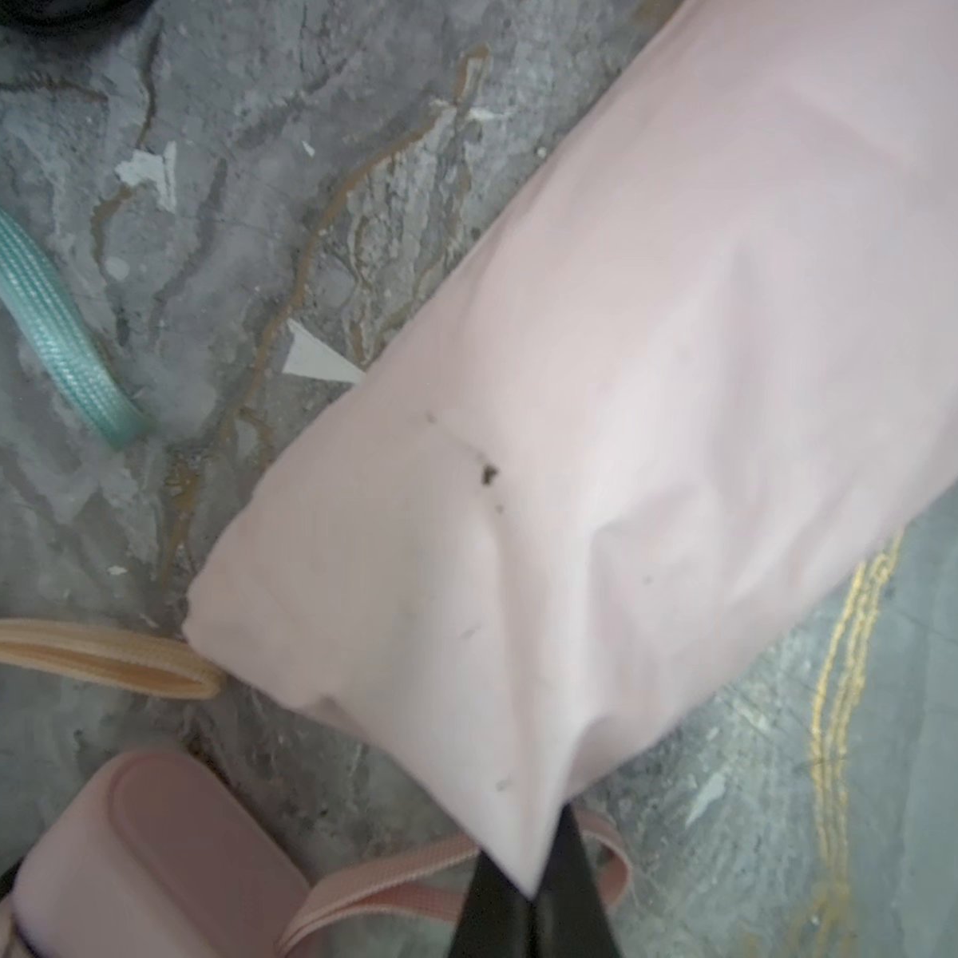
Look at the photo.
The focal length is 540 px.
Please give the horizontal and the vertical move that line up the jaws with the smooth pale pink fabric sleeve. Use centimetres. Roughly is fine. Format: JSON Use signs: + is left and down. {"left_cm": -4, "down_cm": -9}
How far off is the smooth pale pink fabric sleeve from whoever took this picture, in centimetres? Roughly is fine. Format: JSON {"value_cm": 7}
